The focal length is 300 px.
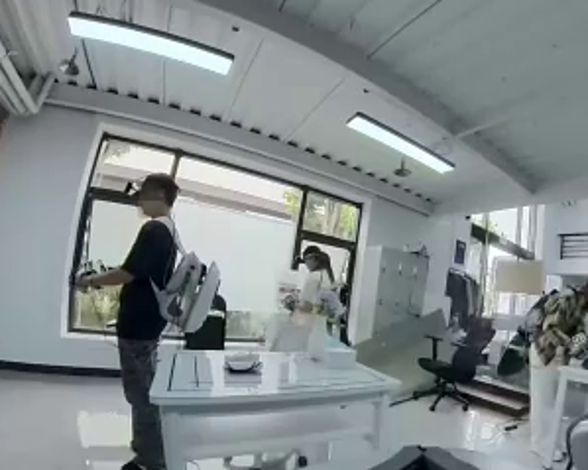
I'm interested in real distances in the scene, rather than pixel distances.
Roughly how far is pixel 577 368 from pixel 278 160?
3.885 meters

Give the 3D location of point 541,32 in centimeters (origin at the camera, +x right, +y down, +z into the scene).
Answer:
(138.5, -143.5, 135.1)

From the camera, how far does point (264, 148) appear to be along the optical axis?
3871 mm

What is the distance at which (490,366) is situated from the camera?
3279 mm

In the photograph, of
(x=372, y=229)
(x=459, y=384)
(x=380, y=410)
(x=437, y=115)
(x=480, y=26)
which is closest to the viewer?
(x=380, y=410)

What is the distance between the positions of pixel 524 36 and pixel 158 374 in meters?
2.597

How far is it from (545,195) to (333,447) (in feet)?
12.262

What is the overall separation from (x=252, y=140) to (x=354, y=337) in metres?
2.918

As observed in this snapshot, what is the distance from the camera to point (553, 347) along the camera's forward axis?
1.422m

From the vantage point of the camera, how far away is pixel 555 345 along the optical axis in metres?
1.410

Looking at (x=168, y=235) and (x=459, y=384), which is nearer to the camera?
(x=168, y=235)

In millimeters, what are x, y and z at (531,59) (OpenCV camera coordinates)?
(1499, -1368, 1573)

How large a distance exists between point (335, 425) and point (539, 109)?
9.347 ft

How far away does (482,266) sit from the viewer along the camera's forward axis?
4.879 meters

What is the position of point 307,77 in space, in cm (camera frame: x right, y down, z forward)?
(4.7, -137.0, 263.3)

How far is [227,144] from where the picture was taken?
12.550 feet

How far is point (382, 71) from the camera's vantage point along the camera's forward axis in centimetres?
223.9

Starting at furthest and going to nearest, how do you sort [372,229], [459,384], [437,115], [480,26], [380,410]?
[372,229], [459,384], [437,115], [480,26], [380,410]

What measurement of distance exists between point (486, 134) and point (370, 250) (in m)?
2.172

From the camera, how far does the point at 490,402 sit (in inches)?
93.54

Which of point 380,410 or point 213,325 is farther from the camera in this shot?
point 213,325

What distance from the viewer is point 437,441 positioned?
1767 mm

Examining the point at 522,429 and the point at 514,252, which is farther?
the point at 514,252
